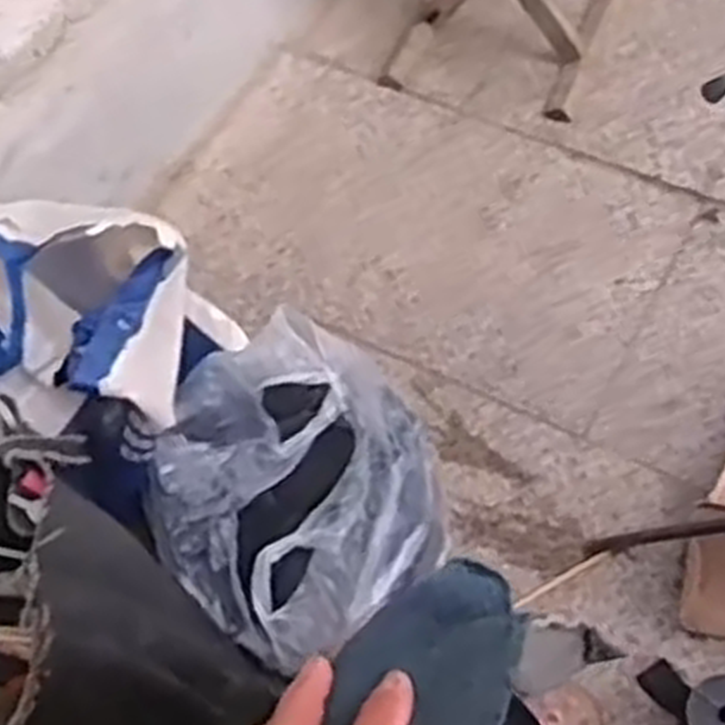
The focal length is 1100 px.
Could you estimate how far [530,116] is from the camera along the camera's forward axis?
3.920 feet

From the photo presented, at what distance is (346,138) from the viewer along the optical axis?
1230mm

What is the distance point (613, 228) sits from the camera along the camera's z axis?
1118 mm

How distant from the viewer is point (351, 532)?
0.897 m

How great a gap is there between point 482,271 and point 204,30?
0.391 metres

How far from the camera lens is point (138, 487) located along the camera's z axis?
38.37 inches

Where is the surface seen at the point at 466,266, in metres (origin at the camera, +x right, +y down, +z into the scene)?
(0.108, -0.098, 1.129)

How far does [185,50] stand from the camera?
118.5 centimetres

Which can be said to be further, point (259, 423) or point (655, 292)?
point (655, 292)

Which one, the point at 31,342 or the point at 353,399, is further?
the point at 31,342

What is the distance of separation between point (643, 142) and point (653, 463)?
363mm

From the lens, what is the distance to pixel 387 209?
3.865ft

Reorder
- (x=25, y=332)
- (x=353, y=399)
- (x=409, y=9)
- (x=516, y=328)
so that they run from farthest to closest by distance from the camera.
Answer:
(x=409, y=9) > (x=516, y=328) > (x=25, y=332) > (x=353, y=399)

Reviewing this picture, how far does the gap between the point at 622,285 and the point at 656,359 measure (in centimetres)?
9.1

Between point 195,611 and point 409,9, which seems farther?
point 409,9

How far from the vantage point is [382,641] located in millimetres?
483

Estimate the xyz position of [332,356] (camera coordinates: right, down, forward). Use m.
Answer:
(-0.022, -0.005, 0.884)

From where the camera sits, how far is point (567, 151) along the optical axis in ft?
3.822

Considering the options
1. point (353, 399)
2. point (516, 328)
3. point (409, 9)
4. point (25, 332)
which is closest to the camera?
point (353, 399)

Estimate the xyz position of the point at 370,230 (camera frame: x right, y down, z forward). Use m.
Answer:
(0.010, -0.139, 1.173)

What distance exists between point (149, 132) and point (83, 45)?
148 millimetres

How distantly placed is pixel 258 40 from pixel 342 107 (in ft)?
0.424

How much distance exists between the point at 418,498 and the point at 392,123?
0.473 m
